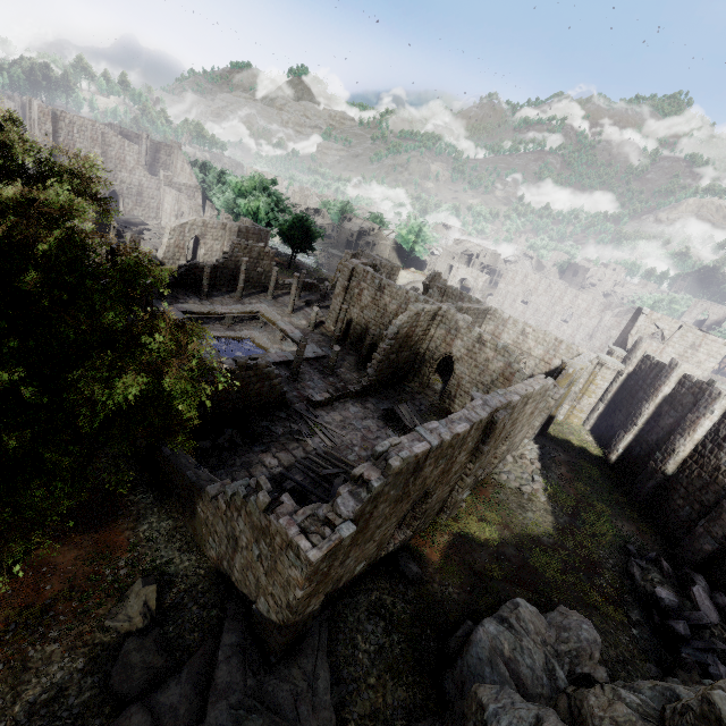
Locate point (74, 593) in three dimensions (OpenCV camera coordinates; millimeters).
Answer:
(-8792, 7030, 11055)

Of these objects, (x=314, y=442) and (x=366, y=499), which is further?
(x=314, y=442)

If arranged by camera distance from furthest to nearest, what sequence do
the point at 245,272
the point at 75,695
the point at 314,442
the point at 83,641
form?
the point at 245,272, the point at 314,442, the point at 83,641, the point at 75,695

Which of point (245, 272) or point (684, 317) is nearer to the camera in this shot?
point (245, 272)

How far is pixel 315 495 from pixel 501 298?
68304 millimetres

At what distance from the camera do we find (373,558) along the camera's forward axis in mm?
13352

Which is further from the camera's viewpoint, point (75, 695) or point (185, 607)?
point (185, 607)

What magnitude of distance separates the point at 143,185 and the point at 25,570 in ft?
192

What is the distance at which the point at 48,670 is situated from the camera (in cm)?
945

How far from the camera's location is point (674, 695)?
9969mm

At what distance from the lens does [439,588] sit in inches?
563

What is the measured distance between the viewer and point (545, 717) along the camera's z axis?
781cm

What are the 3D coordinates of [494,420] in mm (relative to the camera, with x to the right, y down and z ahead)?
(5380, 2352, 14906)

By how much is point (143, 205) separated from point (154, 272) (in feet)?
194

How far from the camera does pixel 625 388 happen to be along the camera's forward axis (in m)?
28.8

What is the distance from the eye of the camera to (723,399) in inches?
778

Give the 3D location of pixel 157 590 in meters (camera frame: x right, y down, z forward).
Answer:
(-6.58, 7.26, 11.59)

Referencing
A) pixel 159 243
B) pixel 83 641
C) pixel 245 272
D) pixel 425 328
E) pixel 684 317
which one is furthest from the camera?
pixel 684 317

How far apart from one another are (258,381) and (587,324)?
6337cm

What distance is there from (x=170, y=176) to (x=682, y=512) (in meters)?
69.8

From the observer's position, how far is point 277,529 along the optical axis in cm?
886

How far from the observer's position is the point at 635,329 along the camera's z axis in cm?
3622

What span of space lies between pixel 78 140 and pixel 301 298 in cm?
3710
